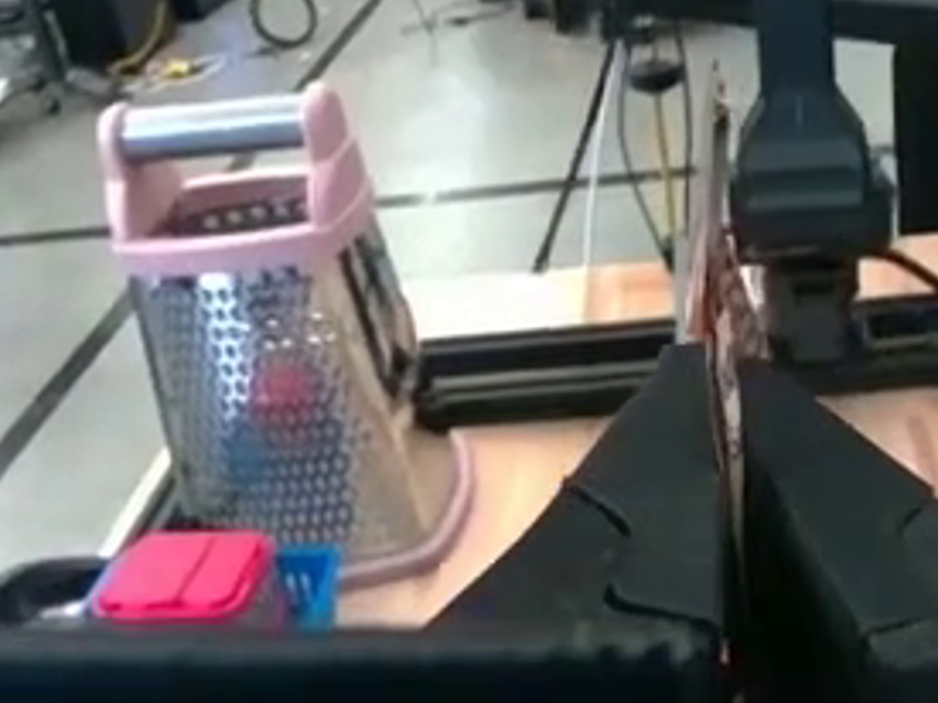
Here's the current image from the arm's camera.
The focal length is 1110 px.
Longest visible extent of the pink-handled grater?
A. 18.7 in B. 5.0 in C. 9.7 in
C
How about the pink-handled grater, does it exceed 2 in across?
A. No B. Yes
B
